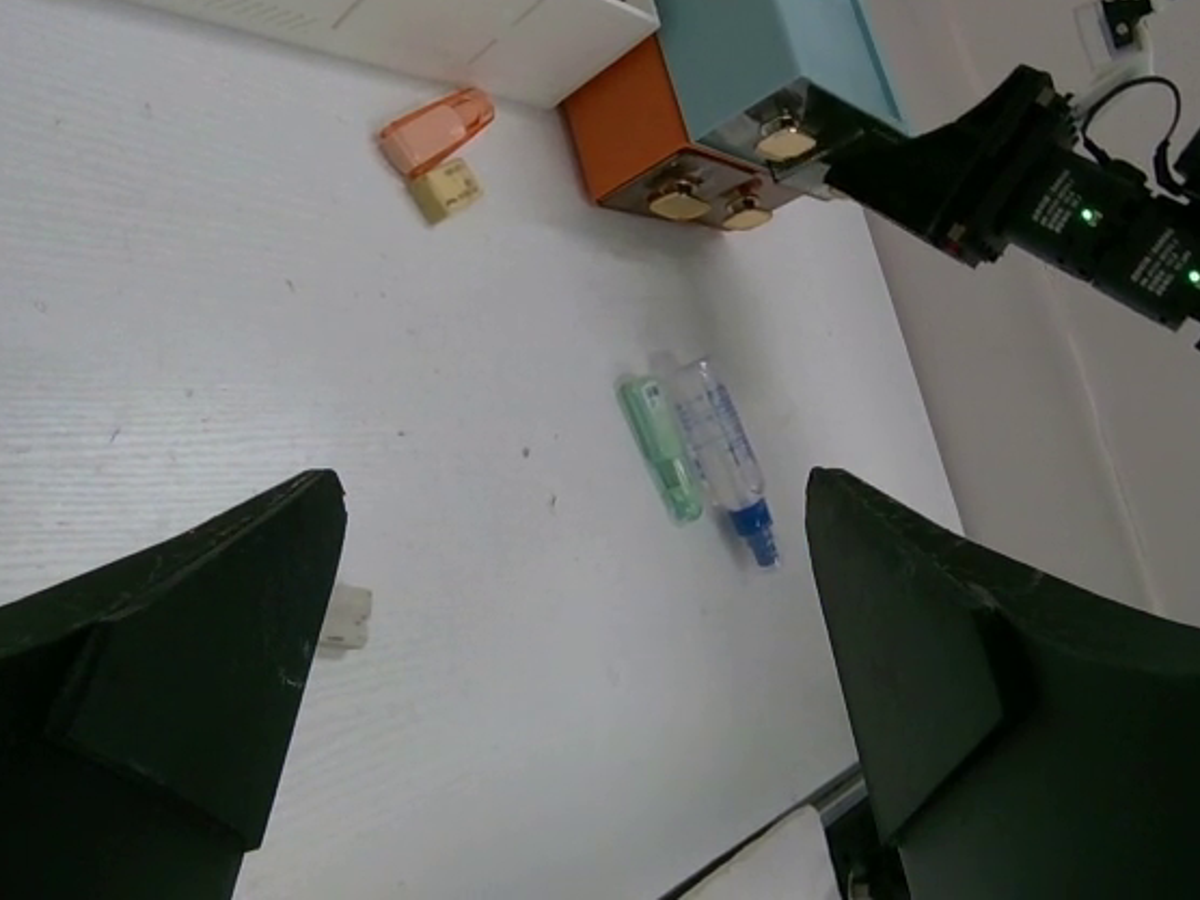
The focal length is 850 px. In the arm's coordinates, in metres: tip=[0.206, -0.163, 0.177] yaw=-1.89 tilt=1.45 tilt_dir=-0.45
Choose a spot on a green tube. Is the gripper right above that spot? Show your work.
Green tube: at (646, 404)
Spot straight below the gripper: (163, 641)
Error right in the picture ≈ 0.219 m
Error up in the picture ≈ 0.161 m
Picture right, in the arm's axes = (cos(yaw), sin(yaw)) = (cos(-1.89), sin(-1.89)) = (-0.314, -0.949)
Picture up, in the arm's axes = (-sin(yaw), cos(yaw)) = (0.949, -0.314)
Move = error right × picture right + error up × picture up = 0.219 × (-0.314, -0.949) + 0.161 × (0.949, -0.314) = (0.084, -0.258) m
Target = tip + move = (0.206, -0.163) + (0.084, -0.258) = (0.290, -0.421) m
Length of the move = √(0.084² + (-0.258)²) = 0.271 m
Lined up (within 0.02 m)? 0.271 ≥ 0.02, so no
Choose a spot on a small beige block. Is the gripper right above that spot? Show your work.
Small beige block: at (445, 188)
Spot straight below the gripper: (163, 641)
Error right in the picture ≈ 0.073 m
Error up in the picture ≈ 0.219 m
Picture right, in the arm's axes = (cos(yaw), sin(yaw)) = (cos(-1.89), sin(-1.89)) = (-0.314, -0.949)
Picture up, in the arm's axes = (-sin(yaw), cos(yaw)) = (0.949, -0.314)
Move = error right × picture right + error up × picture up = 0.073 × (-0.314, -0.949) + 0.219 × (0.949, -0.314) = (0.185, -0.138) m
Target = tip + move = (0.206, -0.163) + (0.185, -0.138) = (0.391, -0.301) m
Length of the move = √(0.185² + (-0.138)²) = 0.231 m
Lined up (within 0.02 m)? 0.231 ≥ 0.02, so no
